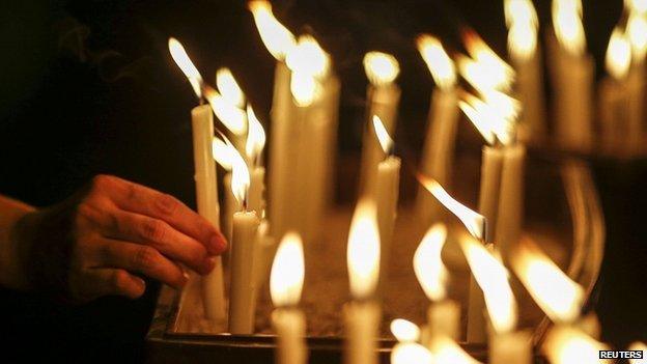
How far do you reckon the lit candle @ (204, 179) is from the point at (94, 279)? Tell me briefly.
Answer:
5.0 inches
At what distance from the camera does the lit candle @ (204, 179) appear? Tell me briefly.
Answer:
Maybe 43.2 inches.
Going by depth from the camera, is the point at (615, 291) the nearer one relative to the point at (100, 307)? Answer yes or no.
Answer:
yes
